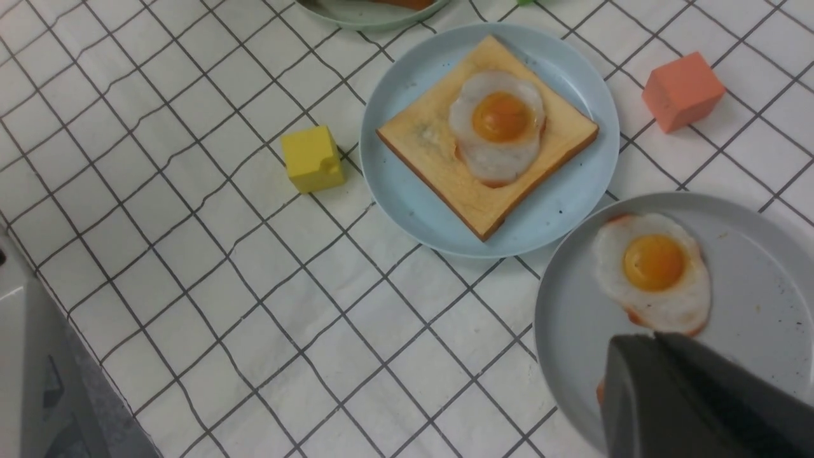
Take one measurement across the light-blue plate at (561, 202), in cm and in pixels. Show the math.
True span ≈ 18.8 cm
Edge pixels: (360, 140), (619, 140)
Apparent span = 619 - 360 = 259 px
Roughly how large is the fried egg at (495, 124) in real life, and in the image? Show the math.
True span ≈ 8.6 cm
Edge pixels: (483, 183), (506, 72)
Apparent span = √((506 - 483)² + (183 - 72)²) = 113 px
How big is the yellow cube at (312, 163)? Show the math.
True span ≈ 4.5 cm
Edge pixels: (304, 131), (320, 190)
Apparent span = √((320 - 304)² + (190 - 131)²) = 61 px
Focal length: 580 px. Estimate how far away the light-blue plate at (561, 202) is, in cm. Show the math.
Depth = focal length × true span / apparent span = 580 × 18.8 / 259 = 42.1 cm
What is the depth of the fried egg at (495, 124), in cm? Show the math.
Depth = focal length × true span / apparent span = 580 × 8.6 / 113 = 44.1 cm
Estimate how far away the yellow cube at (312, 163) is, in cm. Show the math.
Depth = focal length × true span / apparent span = 580 × 4.5 / 61 = 42.8 cm
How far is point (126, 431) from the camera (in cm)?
42.1
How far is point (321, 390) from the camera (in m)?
0.398
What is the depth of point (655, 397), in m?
0.085
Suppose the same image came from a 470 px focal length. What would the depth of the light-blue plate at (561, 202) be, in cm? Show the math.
Depth = focal length × true span / apparent span = 470 × 18.8 / 259 = 34.1 cm
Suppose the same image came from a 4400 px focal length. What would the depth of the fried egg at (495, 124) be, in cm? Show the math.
Depth = focal length × true span / apparent span = 4400 × 8.6 / 113 = 334.9 cm
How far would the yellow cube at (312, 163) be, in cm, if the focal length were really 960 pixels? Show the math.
Depth = focal length × true span / apparent span = 960 × 4.5 / 61 = 70.8 cm
